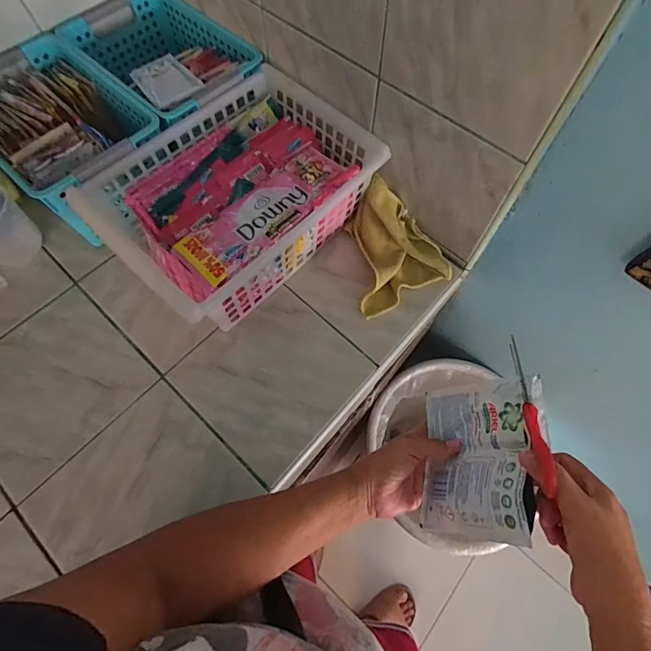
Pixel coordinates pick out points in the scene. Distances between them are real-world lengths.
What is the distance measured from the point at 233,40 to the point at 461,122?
0.403m

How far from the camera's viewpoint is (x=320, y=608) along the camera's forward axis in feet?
1.326

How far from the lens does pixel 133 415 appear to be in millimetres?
525

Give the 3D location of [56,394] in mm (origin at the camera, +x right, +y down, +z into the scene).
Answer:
(-332, 82, 537)

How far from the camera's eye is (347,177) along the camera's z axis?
50.8 centimetres

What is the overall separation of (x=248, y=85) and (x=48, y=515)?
59.9 cm

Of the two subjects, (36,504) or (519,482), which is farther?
(36,504)

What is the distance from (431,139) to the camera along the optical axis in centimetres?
47.4

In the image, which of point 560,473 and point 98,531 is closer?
point 560,473

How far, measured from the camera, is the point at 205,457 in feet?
1.665

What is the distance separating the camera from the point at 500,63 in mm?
347

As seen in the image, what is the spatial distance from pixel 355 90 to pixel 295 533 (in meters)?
0.510

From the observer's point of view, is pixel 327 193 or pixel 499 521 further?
pixel 327 193

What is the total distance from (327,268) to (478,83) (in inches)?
12.63

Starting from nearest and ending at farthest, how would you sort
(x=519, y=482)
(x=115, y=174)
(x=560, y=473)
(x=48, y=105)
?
(x=560, y=473) → (x=519, y=482) → (x=115, y=174) → (x=48, y=105)

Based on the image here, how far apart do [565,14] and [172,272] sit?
0.498 metres

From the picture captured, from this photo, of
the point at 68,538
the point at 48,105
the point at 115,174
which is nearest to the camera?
the point at 68,538

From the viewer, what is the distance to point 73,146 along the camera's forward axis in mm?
560

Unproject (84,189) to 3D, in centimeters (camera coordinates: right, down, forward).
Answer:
(-29.7, -17.1, 50.8)

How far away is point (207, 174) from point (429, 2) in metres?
0.361

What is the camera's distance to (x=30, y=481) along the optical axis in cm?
49.1

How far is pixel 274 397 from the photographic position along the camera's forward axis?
0.536m

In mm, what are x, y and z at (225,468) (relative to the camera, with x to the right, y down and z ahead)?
(-115, 163, 501)
